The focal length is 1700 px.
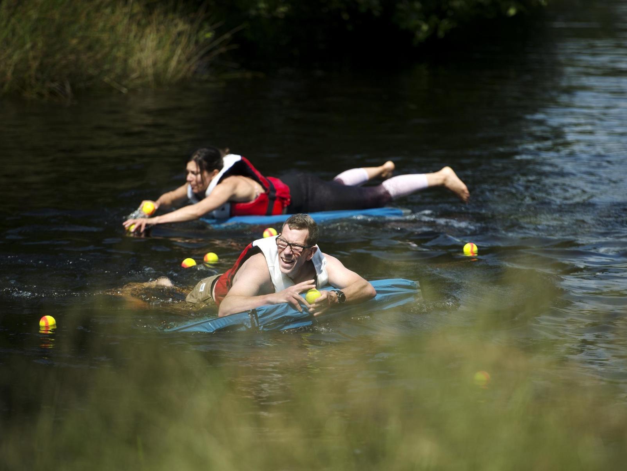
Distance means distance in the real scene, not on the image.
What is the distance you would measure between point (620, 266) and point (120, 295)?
4.60m

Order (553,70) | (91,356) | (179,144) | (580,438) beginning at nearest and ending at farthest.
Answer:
(580,438) → (91,356) → (179,144) → (553,70)

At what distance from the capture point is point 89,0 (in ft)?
113

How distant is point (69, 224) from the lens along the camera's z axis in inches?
734

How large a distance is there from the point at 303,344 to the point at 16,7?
21.1 meters

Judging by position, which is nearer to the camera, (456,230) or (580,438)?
(580,438)

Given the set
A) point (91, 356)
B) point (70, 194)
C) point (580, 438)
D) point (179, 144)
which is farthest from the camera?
point (179, 144)

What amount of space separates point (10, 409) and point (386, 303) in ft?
13.6

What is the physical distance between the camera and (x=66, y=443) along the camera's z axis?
9012 millimetres

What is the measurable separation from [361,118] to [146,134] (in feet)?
17.5

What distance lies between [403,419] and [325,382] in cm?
156

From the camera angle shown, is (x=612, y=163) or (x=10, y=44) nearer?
(x=612, y=163)

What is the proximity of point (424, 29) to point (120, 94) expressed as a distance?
11826mm

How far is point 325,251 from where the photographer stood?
56.4 feet

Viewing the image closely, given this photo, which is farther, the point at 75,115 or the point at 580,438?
the point at 75,115

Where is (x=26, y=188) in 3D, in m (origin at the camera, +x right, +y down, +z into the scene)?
(-3.63, -0.59, 21.59)

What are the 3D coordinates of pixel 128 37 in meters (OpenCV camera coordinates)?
(-3.74, -4.00, 34.56)

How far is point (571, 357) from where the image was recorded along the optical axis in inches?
444

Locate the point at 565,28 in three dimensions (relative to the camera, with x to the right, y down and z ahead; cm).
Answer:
(930, -762, 6281)

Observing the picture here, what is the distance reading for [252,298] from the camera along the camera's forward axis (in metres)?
12.3

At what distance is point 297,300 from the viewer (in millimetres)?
11847

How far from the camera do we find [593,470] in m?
7.77

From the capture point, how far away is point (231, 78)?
136ft
